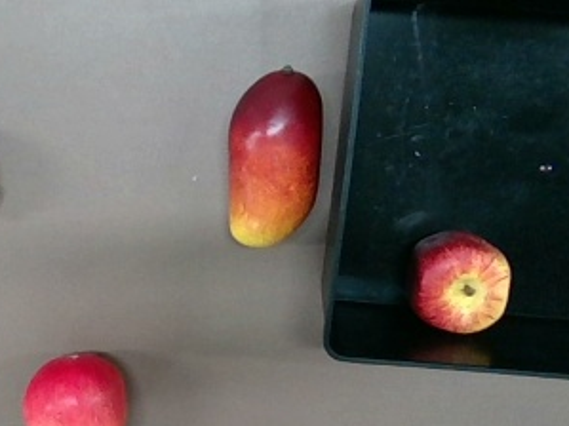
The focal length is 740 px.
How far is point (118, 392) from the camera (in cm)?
55.0
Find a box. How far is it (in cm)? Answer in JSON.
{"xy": [505, 88], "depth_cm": 51.6}
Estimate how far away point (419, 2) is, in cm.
49.9
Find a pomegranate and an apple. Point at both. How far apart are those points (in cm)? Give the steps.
Pomegranate: at (75, 409), depth ~ 52.9 cm
Apple: at (459, 269), depth ~ 49.2 cm
Gap across the image ~ 28.1 cm
Depth gap = 52.9 - 49.2 = 3.7 cm
Distance = sqrt(gap across the image**2 + depth gap**2) = sqrt(28.1**2 + 3.7**2) = 28.3 cm
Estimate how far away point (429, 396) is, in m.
0.58
